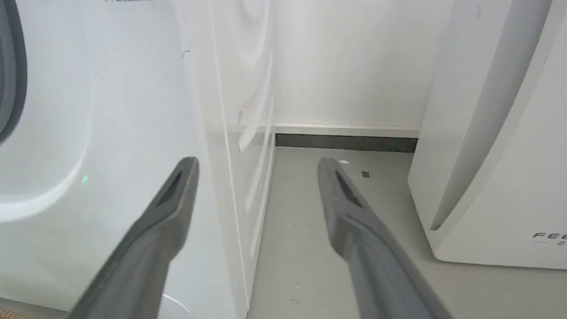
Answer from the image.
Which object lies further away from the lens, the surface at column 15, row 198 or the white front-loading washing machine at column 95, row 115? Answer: the surface at column 15, row 198
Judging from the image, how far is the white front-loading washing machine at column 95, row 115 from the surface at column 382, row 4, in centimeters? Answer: 59.0 centimeters
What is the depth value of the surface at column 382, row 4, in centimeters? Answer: 60.8 centimeters
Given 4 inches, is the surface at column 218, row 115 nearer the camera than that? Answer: no
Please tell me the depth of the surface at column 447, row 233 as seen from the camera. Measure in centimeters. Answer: 49.9 centimeters
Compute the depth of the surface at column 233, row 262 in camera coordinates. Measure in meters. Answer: 0.331 meters
